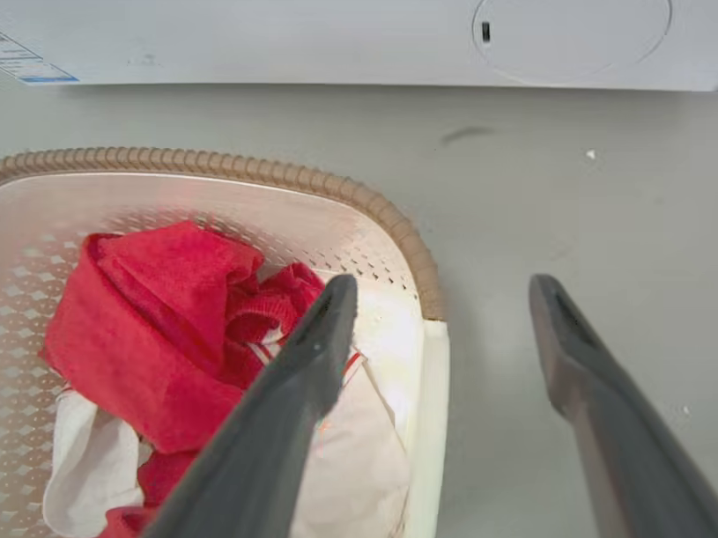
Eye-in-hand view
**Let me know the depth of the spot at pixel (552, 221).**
0.323 m

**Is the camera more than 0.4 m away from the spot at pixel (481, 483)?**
no

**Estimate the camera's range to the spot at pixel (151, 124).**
0.477 m

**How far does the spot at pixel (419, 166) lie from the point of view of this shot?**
0.371 m

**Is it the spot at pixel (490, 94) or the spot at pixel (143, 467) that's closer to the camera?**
the spot at pixel (143, 467)

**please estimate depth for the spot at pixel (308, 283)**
0.333 m

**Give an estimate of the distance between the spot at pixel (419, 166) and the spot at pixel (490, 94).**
0.090 m

